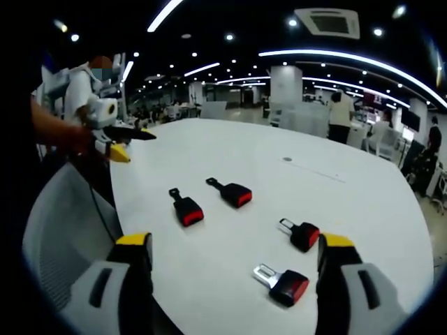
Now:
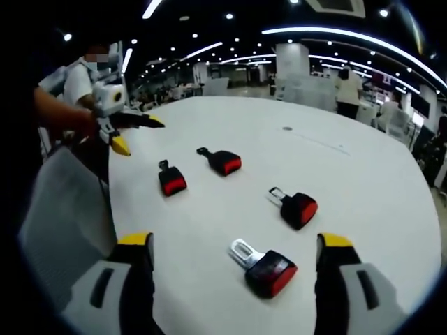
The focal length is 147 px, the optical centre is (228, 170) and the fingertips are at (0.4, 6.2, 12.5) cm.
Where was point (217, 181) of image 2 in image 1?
[231, 212]
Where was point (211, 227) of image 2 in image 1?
[233, 255]
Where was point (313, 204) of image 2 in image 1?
[317, 231]
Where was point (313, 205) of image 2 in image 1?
[317, 232]
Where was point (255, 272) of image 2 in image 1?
[278, 288]
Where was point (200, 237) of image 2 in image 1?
[225, 264]
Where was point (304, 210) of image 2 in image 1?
[310, 236]
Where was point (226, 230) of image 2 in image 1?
[246, 257]
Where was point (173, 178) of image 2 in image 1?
[191, 210]
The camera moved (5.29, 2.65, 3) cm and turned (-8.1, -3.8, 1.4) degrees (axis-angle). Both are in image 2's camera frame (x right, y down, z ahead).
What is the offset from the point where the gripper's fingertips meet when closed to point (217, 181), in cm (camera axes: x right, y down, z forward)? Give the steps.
In image 1: (231, 212)
Lens distortion: small
Without the rotation = (231, 212) rotated by (8.1, 3.8, -1.4) degrees = (241, 190)
Shift in x = 241 - 217 = 24 px
Pixels from centre = 241 - 228 = 13 px
Depth = (focal length · move right - pixels from centre · move ahead) / shift = (147 · 5.29 - 13 · 3) / 24 = (777.63 - 39) / 24 = 738.63 / 24 = 30.8 cm
Right of the camera = (x - centre x) · depth / focal length = (217 - 228) · 30.8 / 147 = -2.3 cm
Down from the camera = (y - centre y) · depth / focal length = (181 - 170) · 30.8 / 147 = 2.3 cm
Offset = (right, down, depth) - fingertips = (-2.3, 2.3, 30.8) - (0.4, 6.2, 12.5) = (-2.7, -3.9, 18.3) cm
Between the fingers? no
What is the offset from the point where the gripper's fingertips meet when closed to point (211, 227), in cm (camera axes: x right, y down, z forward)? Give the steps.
In image 1: (233, 255)
Lens distortion: noticeable, but triangulation still works here
Without the rotation = (233, 255) rotated by (8.1, 3.8, -1.4) degrees = (244, 229)
Shift in x = 244 - 211 = 33 px
Pixels from centre = 244 - 228 = 16 px
Depth = (focal length · move right - pixels from centre · move ahead) / shift = (147 · 5.29 - 16 · 3) / 33 = (777.63 - 48) / 33 = 729.63 / 33 = 22.1 cm
Right of the camera ≈ -2.7 cm
Down from the camera ≈ 9.0 cm
Offset = (right, down, depth) - fingertips = (-2.7, 9.0, 22.1) - (0.4, 6.2, 12.5) = (-3.1, 2.8, 9.6) cm
Between the fingers? no
